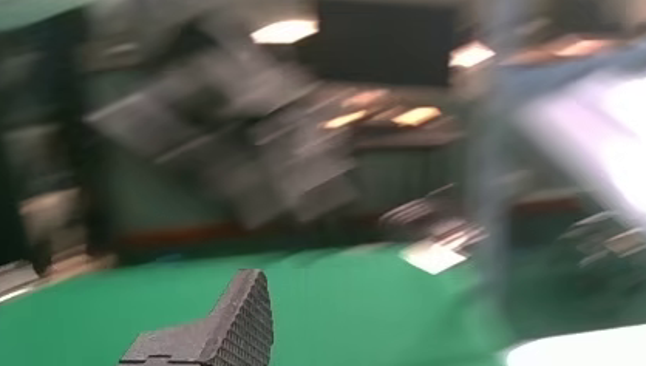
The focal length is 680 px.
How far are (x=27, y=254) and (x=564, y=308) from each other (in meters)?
1.82

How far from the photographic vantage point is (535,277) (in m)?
2.70

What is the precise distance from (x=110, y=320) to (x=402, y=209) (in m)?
2.04

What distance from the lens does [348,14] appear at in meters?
2.68

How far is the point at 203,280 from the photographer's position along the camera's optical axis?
0.96 metres

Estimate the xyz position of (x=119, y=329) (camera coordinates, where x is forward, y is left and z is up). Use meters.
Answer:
(0.859, 0.242, -0.180)

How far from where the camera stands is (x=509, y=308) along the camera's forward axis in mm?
2511

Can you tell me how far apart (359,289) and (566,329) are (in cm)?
172.0

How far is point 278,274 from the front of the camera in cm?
97.1

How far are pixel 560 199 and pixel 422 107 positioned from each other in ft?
3.25

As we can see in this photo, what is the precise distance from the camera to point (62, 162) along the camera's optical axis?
95.10 inches

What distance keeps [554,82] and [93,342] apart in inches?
24.58

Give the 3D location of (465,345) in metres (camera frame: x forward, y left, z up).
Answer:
(0.791, -0.173, -0.197)

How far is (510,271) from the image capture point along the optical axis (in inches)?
108.07

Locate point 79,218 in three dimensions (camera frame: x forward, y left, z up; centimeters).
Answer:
(250.8, 82.4, -13.2)

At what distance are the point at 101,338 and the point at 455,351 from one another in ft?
1.38

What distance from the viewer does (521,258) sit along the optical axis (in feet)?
9.28

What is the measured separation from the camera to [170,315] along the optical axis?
0.89 metres
